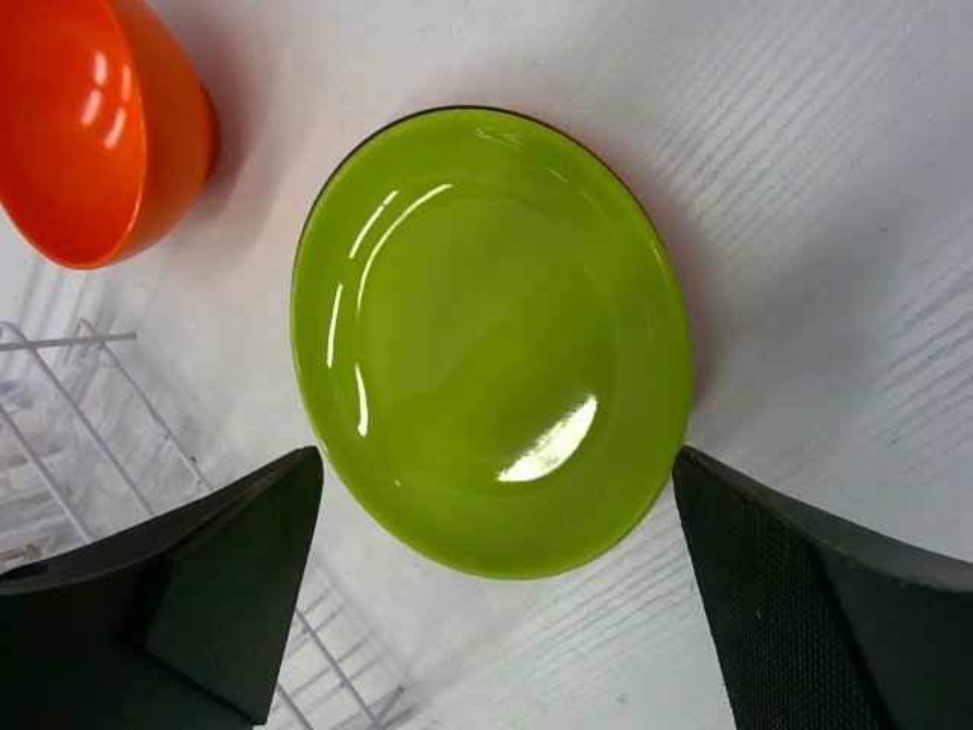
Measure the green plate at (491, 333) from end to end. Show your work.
True size: about 14.9 cm
Edges: (491, 110), (491, 575)
Size in the image = 575 - 110 = 465 px
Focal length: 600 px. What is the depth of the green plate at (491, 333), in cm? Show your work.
Distance = focal length * true size / size in the image = 600 * 14.9 / 465 = 19.2 cm
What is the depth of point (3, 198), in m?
0.247
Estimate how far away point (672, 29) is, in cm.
16.8
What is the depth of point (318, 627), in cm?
30.8
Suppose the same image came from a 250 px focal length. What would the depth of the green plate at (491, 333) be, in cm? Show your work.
Distance = focal length * true size / size in the image = 250 * 14.9 / 465 = 8.0 cm
